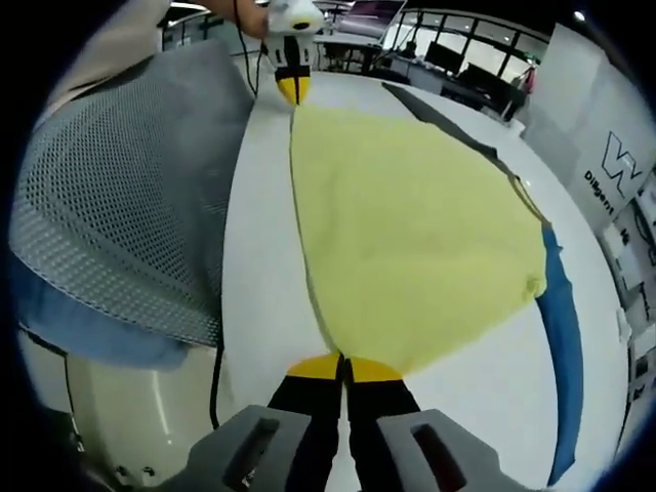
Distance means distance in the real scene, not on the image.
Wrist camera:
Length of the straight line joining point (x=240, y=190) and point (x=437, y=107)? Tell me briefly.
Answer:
Around 0.591 metres, point to point.
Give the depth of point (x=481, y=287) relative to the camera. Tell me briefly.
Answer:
Looks like 0.166 metres.
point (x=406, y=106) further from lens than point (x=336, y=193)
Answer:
yes
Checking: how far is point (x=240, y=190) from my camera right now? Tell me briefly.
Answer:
Roughly 0.181 metres.
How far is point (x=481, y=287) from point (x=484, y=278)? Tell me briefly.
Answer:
About 0.013 metres.
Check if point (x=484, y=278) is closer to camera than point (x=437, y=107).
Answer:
yes
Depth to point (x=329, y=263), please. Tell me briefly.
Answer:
Somewhere near 0.155 metres.
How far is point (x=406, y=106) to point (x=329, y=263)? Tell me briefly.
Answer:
Somewhere around 0.452 metres.
